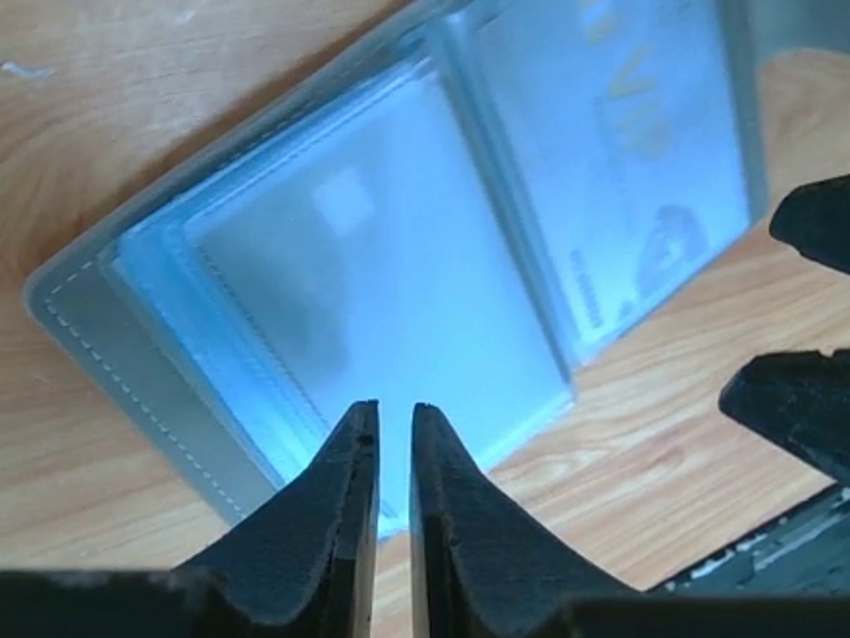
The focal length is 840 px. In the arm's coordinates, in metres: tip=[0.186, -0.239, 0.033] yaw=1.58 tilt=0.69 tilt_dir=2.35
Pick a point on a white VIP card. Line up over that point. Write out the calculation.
White VIP card: at (592, 41)
Spot straight below the gripper: (345, 375)
Offset right in the image ≈ 0.056 m
Offset up in the image ≈ 0.060 m
Image right, in the arm's axes = (cos(yaw), sin(yaw)) = (cos(1.58), sin(1.58)) = (-0.009, 1.000)
Image up, in the arm's axes = (-sin(yaw), cos(yaw)) = (-1.000, -0.009)
Move = offset right * image right + offset up * image up = 0.056 * (-0.009, 1.000) + 0.060 * (-1.000, -0.009) = (-0.061, 0.055) m
New position = tip + move = (0.186, -0.239) + (-0.061, 0.055) = (0.125, -0.184) m
Distance to move = sqrt((-0.061)^2 + 0.055^2) = 0.082 m
Lined up before moving (within 0.02 m)? 0.082 >= 0.02, so no
